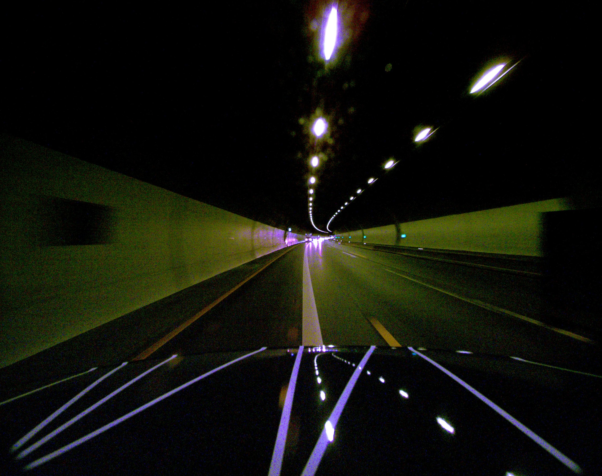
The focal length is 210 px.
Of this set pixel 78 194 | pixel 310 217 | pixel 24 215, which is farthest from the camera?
pixel 310 217

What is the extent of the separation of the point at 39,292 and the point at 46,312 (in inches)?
12.6

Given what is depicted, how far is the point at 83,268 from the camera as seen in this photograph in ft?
12.8

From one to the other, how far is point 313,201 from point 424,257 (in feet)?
82.4

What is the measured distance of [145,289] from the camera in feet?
17.2

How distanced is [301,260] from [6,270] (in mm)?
13018

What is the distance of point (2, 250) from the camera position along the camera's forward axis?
2848 millimetres

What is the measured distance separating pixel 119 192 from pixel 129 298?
7.66ft

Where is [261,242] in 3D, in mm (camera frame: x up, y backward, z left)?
(-220, -19861, 3787)

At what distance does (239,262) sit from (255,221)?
15.9ft

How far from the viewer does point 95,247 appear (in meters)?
4.13

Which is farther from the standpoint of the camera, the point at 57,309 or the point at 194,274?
the point at 194,274

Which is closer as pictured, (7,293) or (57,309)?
(7,293)

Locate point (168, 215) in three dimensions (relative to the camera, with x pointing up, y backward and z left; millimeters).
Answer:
(725, -6234, 3942)

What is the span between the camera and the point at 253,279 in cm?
887

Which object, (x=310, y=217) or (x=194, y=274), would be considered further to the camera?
(x=310, y=217)

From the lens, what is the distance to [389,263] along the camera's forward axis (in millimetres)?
11664

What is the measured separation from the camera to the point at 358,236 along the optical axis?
5467 cm

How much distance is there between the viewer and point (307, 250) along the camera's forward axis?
87.6ft

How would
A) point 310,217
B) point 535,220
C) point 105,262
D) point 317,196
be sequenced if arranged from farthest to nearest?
point 310,217
point 317,196
point 535,220
point 105,262

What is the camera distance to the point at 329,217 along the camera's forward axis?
7291 centimetres

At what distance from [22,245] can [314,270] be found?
8.84m

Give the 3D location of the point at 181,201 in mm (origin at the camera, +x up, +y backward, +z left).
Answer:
(1230, -6635, 3784)
